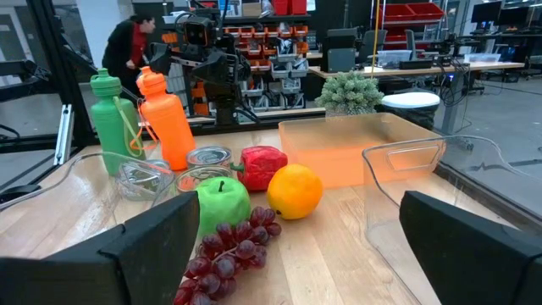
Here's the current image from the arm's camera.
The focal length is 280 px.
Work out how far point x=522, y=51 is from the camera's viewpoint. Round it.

about 336 centimeters

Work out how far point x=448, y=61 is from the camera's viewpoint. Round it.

about 235 centimeters

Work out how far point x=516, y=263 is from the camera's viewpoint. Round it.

about 6 centimeters

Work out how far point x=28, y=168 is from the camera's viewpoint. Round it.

about 62 centimeters

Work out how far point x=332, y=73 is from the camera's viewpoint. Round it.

about 229 centimeters

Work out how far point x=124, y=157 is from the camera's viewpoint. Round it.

about 50 centimeters

